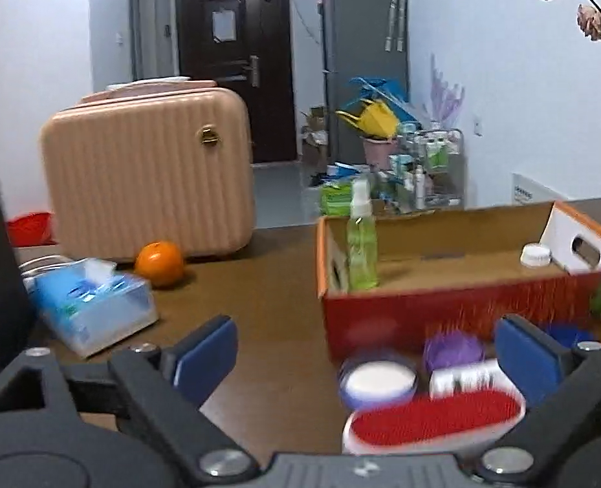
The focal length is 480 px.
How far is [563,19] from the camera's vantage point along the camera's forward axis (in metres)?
1.13

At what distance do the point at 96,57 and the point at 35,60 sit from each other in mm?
379

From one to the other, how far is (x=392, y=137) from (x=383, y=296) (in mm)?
2143

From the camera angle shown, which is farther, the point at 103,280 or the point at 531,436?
the point at 103,280

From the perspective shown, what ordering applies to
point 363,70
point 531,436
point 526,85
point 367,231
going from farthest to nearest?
point 363,70 > point 526,85 > point 367,231 > point 531,436

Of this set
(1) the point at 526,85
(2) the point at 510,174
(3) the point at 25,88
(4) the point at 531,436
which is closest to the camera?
(4) the point at 531,436

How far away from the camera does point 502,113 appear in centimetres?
166.2

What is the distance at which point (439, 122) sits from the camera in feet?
7.91

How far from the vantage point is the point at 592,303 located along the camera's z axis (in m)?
0.39

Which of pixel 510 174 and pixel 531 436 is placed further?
pixel 510 174

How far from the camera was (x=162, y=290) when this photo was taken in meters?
0.59

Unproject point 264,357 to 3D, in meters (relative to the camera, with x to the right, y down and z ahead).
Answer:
(-0.035, 0.105, 0.441)

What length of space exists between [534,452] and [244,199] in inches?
23.61

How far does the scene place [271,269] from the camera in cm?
63.0

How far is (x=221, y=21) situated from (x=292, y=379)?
4.53 meters

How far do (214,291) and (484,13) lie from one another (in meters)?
1.68

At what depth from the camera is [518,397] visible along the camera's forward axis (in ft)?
1.00

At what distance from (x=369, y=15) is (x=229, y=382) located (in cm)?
290.9

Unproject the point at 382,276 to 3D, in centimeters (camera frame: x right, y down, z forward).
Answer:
(9.7, 4.0, 57.3)

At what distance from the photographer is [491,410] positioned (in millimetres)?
297

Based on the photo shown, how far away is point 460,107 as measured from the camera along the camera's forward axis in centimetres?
209.6

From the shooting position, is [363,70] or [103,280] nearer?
[103,280]

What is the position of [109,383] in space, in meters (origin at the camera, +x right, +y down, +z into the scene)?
(-0.041, 0.030, 0.094)
